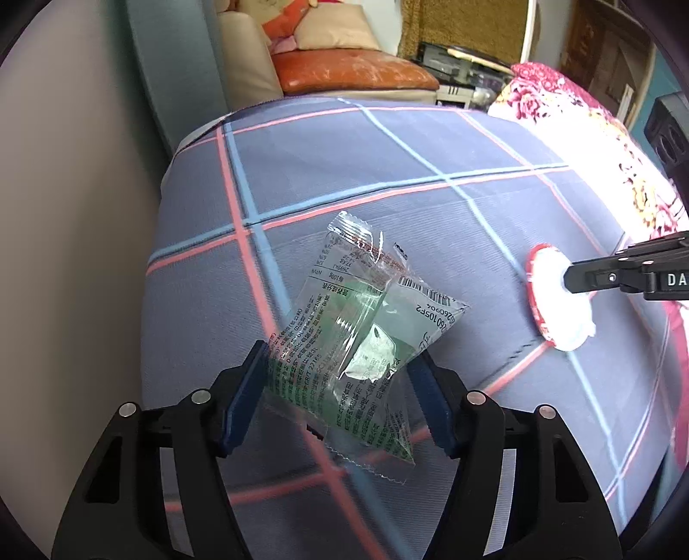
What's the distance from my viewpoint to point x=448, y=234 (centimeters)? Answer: ~17.6 centimeters
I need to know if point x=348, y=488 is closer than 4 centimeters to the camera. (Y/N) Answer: N
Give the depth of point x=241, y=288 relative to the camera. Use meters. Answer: ~0.147 meters
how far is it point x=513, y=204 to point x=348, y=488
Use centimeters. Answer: ~25.8 centimeters
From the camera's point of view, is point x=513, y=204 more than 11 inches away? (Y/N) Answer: N
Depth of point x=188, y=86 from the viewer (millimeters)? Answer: ~386 millimeters
